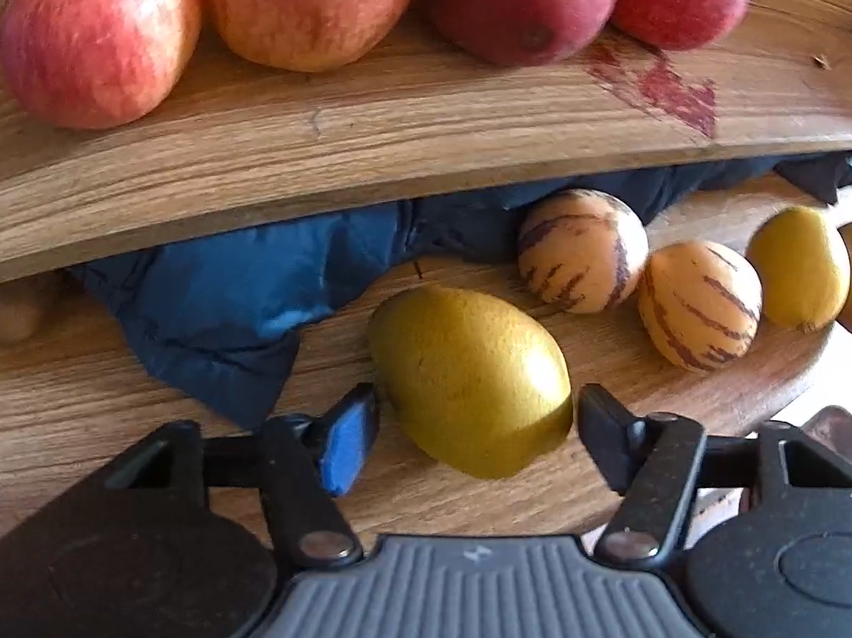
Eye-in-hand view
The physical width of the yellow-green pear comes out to five centimetres.
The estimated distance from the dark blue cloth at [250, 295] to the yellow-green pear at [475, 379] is seven centimetres.
